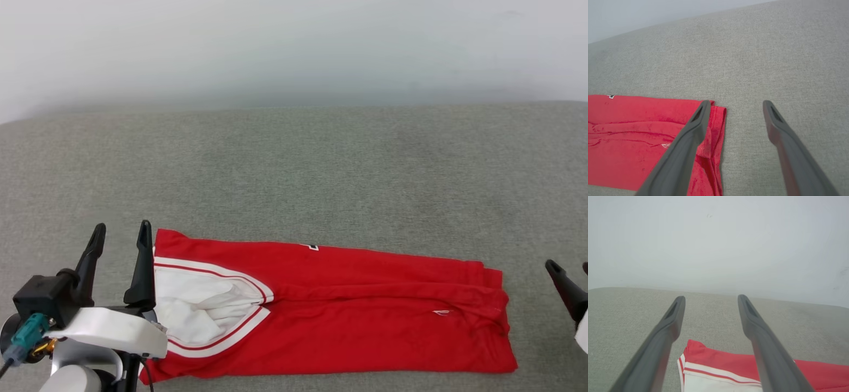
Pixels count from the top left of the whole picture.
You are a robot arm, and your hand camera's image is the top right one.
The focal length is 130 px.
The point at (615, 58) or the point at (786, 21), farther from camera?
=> The point at (615, 58)
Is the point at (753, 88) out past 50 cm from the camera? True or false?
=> False
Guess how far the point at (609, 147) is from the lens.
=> 23.8 cm
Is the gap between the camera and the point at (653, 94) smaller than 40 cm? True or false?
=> True
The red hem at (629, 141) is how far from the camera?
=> 23.1 cm
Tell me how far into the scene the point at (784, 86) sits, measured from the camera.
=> 19.7 cm
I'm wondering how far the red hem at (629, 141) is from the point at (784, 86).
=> 26.6 cm
